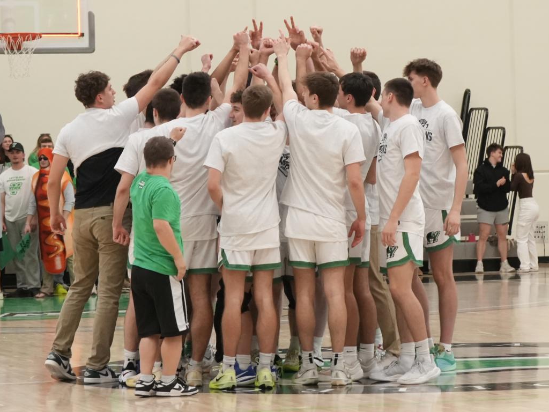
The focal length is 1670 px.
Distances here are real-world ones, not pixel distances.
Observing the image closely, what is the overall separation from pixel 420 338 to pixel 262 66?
2.12 meters

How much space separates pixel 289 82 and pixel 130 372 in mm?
2047

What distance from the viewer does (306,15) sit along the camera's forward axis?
2844 centimetres

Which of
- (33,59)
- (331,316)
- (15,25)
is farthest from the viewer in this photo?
(33,59)

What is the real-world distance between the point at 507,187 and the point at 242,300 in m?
16.6

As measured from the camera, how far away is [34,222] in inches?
856

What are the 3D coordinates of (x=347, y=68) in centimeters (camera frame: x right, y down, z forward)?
(123, -231, 2816)

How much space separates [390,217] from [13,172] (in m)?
12.6

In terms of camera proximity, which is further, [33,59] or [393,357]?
[33,59]

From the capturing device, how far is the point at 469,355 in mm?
11750

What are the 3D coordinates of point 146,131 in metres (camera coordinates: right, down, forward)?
(-0.80, -0.47, 10.39)

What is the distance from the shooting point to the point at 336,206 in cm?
1011

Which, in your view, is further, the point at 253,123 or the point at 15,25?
the point at 15,25

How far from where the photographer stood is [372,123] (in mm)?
10867

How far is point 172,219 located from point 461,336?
490 cm

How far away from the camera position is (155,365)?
10453 millimetres

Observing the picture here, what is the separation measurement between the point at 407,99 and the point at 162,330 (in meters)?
2.28

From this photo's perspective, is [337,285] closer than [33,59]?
Yes

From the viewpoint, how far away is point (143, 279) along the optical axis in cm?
938

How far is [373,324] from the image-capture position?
10836 millimetres

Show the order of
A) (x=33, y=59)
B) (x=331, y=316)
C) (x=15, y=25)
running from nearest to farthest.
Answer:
(x=331, y=316), (x=15, y=25), (x=33, y=59)

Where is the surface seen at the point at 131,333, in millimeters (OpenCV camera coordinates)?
(-885, 792, 10352)

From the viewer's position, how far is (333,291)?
32.9 ft
